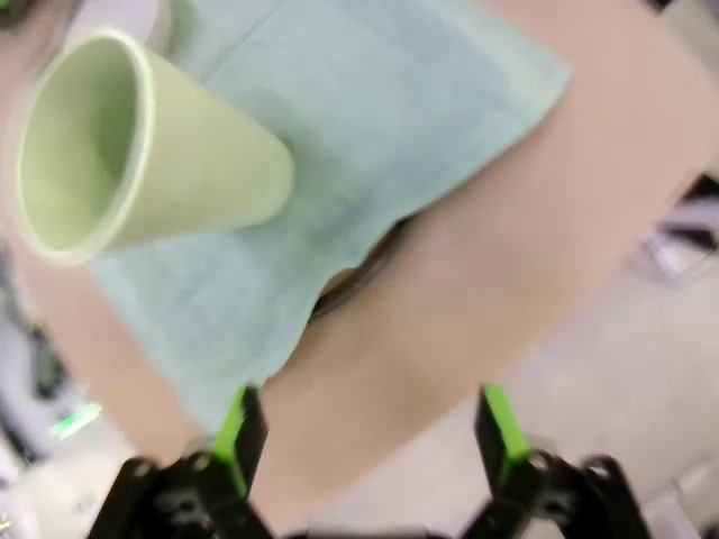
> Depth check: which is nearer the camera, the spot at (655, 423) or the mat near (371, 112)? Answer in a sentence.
In this photo, of the spot at (655, 423) and the mat near (371, 112), the one closer to the camera is the mat near (371, 112).
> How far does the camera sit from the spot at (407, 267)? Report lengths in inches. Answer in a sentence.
The depth of the spot at (407, 267) is 10.3 inches.
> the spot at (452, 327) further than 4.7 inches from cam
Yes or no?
Yes
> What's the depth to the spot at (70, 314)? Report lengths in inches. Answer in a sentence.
Seen from the camera, the spot at (70, 314) lies at a depth of 13.2 inches.
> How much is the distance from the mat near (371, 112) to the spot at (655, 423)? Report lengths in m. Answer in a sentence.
A straight line from the mat near (371, 112) to the spot at (655, 423) would be 1.406 metres long.
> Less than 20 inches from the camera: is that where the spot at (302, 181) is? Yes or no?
Yes
